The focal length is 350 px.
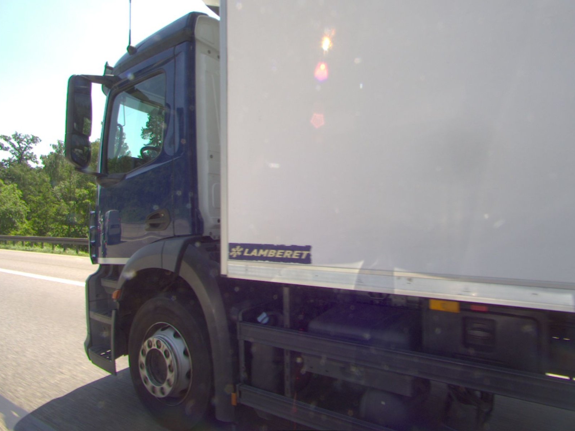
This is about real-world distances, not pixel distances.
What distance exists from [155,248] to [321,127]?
1.67 m

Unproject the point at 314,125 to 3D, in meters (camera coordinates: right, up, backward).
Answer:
(0.13, 0.42, -1.70)

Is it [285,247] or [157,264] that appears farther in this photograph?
[157,264]

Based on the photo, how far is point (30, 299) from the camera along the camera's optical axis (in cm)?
714

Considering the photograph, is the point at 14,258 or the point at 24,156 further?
the point at 24,156

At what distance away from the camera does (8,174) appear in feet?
232

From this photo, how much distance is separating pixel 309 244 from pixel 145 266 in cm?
144

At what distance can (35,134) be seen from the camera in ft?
251

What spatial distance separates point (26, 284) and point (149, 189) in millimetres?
8436

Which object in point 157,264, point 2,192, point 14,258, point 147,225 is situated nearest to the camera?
point 157,264

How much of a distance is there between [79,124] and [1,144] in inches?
3502

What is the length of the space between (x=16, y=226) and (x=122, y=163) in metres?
53.4

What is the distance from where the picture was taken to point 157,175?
274 cm

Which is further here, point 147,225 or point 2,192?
point 2,192

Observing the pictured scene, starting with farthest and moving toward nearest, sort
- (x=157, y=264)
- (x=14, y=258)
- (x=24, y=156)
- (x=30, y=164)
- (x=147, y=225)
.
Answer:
1. (x=24, y=156)
2. (x=30, y=164)
3. (x=14, y=258)
4. (x=147, y=225)
5. (x=157, y=264)

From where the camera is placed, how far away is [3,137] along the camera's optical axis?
73.4m

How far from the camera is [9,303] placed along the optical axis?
690cm

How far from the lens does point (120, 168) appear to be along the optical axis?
3045mm

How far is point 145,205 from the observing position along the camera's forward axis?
281 cm

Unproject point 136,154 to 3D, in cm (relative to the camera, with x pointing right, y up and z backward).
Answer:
(-126, 49, -305)

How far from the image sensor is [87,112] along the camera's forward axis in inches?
109

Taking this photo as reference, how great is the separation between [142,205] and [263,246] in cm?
133

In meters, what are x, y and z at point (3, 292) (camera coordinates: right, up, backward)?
(-6.10, -1.61, -7.89)
